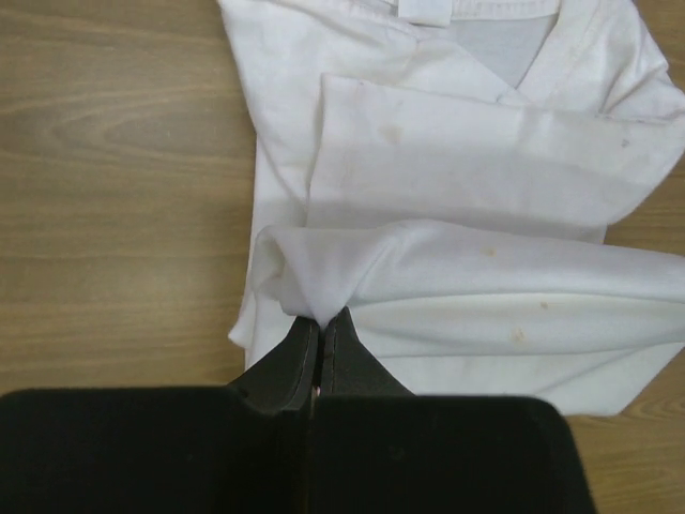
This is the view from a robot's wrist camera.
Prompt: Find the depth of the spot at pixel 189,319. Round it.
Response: around 25 centimetres

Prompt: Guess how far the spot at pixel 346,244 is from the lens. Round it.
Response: around 14 centimetres

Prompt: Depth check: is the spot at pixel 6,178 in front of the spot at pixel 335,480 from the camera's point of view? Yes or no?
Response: no

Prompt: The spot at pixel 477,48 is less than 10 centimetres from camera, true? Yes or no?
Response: no

